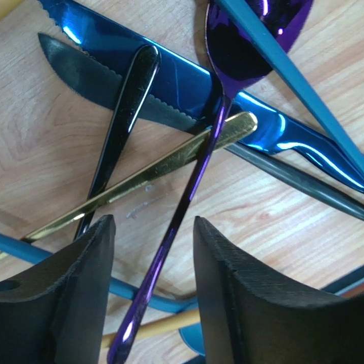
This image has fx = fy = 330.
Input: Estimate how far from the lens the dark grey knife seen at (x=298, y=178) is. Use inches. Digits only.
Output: 6.4
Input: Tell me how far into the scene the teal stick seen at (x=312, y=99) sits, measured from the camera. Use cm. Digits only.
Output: 14.6
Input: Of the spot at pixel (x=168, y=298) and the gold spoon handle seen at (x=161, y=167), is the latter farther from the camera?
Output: Nope
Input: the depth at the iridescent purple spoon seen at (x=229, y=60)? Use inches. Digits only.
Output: 5.1
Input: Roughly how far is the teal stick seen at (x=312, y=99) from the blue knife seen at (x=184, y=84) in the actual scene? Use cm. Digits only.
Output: 5.7
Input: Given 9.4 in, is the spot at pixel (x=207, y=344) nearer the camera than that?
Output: Yep
